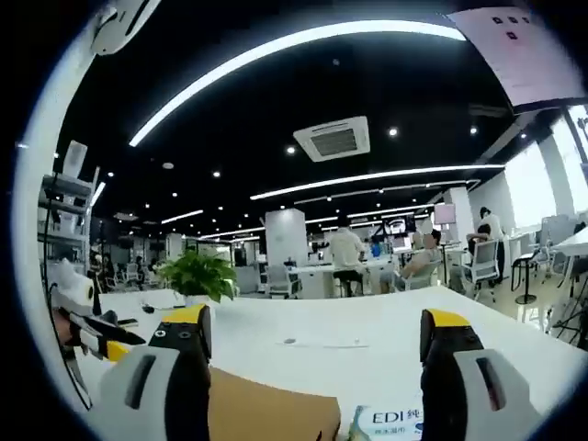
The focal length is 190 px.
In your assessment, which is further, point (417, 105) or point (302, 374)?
point (417, 105)

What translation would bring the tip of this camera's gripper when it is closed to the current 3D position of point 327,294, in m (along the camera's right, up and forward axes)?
(0.298, -1.126, 2.990)

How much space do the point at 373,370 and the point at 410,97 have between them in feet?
9.17

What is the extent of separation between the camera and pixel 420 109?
206.8cm

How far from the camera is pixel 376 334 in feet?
1.67

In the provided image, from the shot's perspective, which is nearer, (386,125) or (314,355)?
(314,355)

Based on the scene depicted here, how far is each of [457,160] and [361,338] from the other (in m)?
4.48

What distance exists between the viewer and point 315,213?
16.374 ft

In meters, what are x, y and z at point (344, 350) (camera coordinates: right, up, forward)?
(0.096, -0.348, 0.448)

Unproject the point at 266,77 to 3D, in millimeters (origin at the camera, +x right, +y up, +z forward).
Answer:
(-456, 1582, 1614)

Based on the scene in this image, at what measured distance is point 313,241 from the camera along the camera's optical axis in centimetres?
458.6

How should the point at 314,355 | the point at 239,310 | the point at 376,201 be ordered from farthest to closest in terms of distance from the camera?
the point at 376,201 > the point at 239,310 > the point at 314,355

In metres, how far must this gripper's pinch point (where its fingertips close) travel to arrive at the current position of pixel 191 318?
0.09

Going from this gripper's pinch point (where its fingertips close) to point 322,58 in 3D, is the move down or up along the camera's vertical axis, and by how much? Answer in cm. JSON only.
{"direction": "up", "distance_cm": 175.5}

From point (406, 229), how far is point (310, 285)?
77.61 inches

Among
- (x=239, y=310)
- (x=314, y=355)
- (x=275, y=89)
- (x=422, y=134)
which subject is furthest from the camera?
(x=422, y=134)

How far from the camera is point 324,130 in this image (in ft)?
7.18

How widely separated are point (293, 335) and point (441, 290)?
75.6 centimetres

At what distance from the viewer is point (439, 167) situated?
11.353ft

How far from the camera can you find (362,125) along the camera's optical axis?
2.10m

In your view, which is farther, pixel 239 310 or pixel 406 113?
pixel 406 113

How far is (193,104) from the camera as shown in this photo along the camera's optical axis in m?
1.70

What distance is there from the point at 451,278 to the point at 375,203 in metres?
2.72

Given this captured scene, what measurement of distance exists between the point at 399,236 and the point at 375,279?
37.24 inches

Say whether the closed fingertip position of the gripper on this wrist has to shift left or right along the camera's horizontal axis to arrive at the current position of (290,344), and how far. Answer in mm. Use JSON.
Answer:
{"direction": "left", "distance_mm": 70}

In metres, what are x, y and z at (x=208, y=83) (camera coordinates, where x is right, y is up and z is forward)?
(-0.964, 1.348, 1.292)

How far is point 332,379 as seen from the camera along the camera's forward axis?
0.31 m
